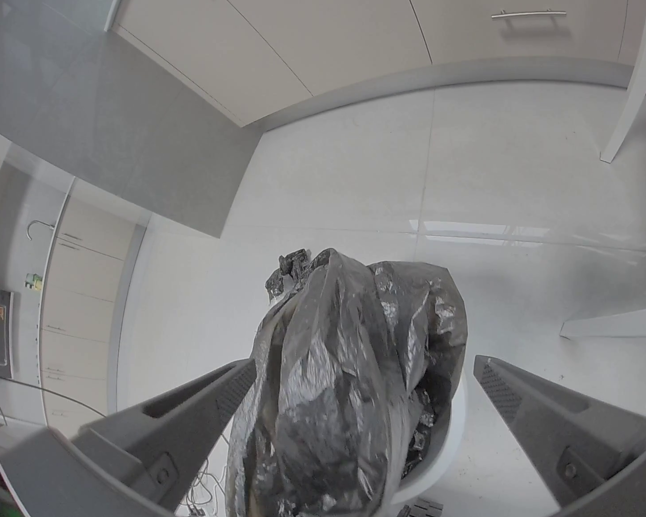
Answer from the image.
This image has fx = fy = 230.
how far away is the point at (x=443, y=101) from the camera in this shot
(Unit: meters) Close to 0.48 meters.
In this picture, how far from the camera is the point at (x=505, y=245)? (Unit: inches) 13 inches or so.
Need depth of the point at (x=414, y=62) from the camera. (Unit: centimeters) The camera is 42 centimeters from the point at (x=414, y=62).
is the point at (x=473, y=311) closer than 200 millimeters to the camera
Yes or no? No
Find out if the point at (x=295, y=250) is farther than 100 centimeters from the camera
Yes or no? No
